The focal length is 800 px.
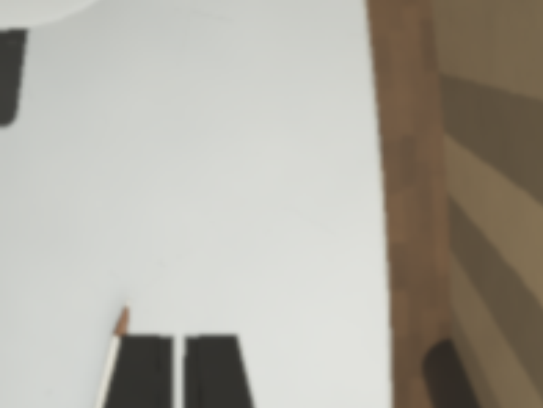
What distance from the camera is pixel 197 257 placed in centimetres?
42.2

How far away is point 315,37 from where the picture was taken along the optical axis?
0.396 metres

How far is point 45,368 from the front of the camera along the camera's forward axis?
1.447ft

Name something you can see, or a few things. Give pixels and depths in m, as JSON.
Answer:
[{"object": "pencil", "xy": [119, 326], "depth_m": 0.424}]

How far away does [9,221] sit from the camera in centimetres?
42.4
